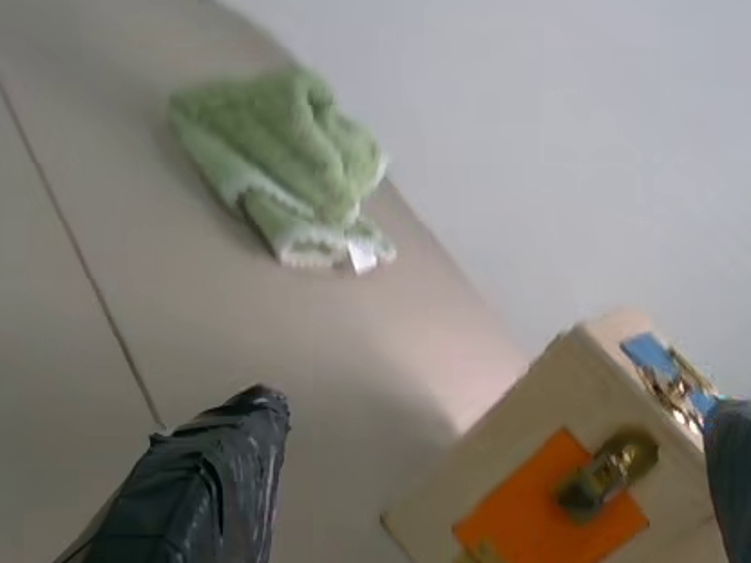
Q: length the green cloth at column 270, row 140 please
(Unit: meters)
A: 0.148
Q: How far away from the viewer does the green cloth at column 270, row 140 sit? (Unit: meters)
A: 0.420
